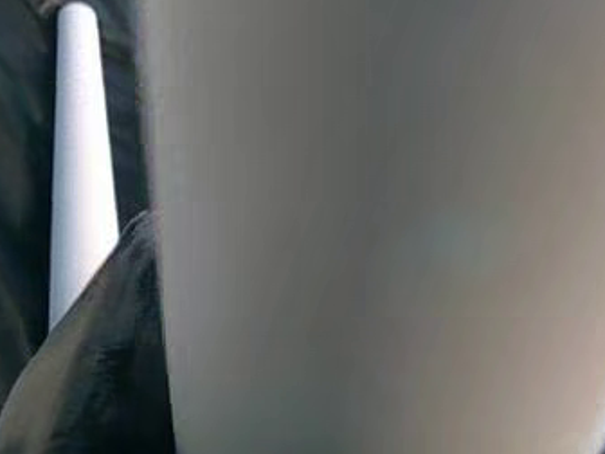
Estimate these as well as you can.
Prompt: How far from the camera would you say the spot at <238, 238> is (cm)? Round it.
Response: It's about 5 cm away.

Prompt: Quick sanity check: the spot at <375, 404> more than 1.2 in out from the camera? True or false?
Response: true

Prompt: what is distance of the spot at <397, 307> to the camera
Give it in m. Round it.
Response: Depth: 0.05 m.

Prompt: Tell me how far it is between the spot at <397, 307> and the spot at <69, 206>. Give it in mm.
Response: Just about 371 mm.

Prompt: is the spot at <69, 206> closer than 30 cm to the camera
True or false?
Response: false

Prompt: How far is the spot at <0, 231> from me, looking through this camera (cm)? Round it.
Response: That's 37 cm.

